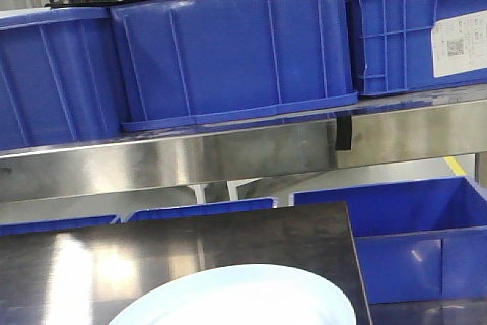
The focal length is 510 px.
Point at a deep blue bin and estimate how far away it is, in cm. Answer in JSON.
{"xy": [207, 61], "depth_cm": 72.3}
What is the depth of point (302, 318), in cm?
37.6
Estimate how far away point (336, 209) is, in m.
0.585
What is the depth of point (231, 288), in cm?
42.8
